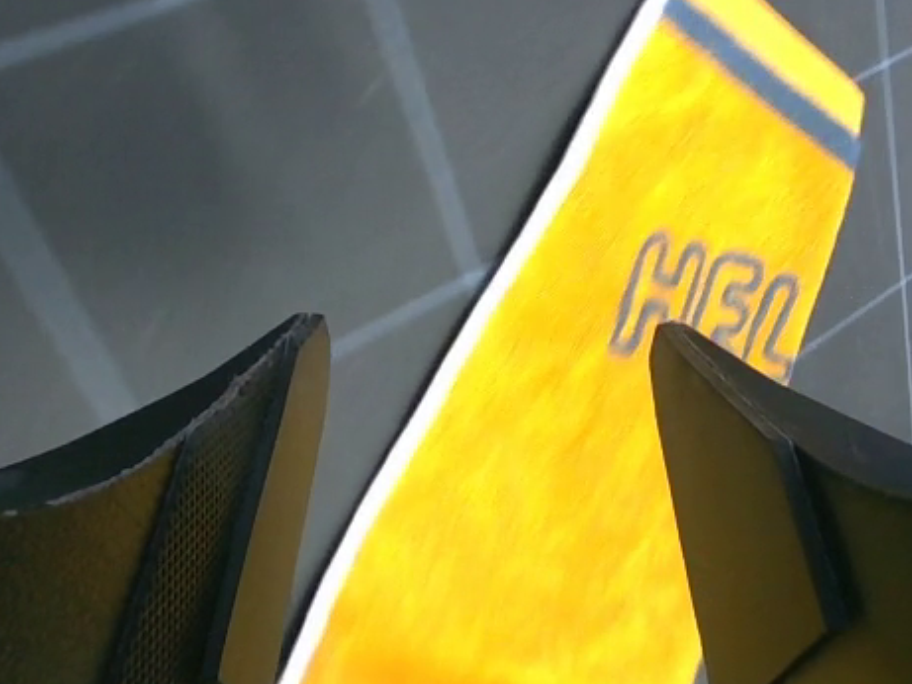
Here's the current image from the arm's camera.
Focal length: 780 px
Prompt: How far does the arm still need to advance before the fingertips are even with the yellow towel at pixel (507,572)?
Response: 0.6 centimeters

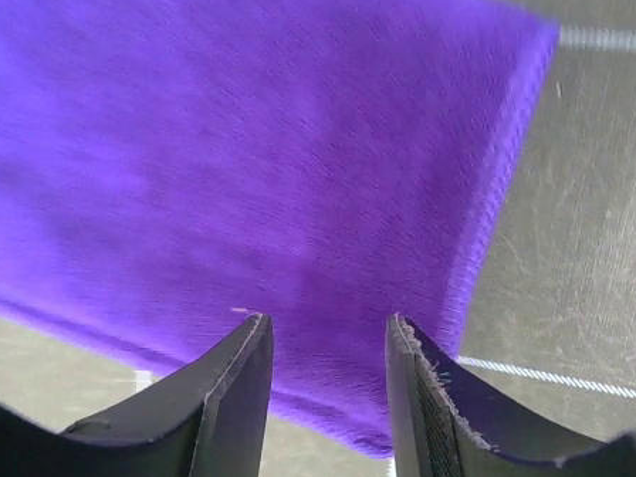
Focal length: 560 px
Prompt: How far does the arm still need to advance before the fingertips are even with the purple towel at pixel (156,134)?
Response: 7.9 centimeters

